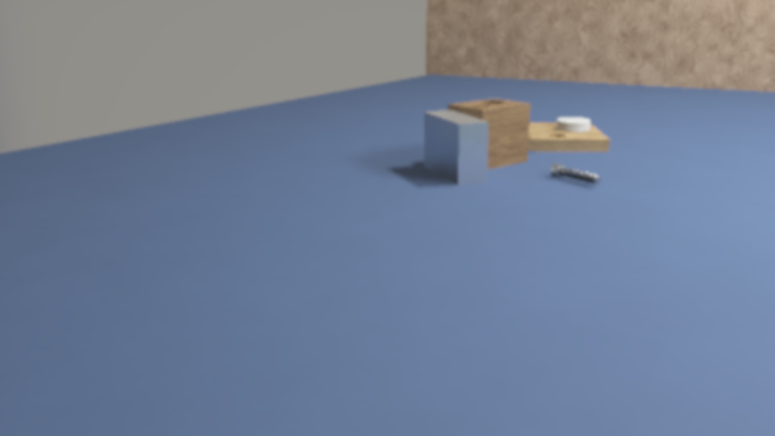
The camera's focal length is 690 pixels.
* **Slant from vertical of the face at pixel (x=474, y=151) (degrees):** 0
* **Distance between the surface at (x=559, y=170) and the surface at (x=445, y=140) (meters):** 0.130
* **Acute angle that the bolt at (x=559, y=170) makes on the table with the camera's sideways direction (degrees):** 56
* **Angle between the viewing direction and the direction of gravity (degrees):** 73
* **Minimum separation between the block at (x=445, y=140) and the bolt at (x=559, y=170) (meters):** 0.076
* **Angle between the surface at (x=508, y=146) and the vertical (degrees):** 0
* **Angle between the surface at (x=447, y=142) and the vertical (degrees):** 0
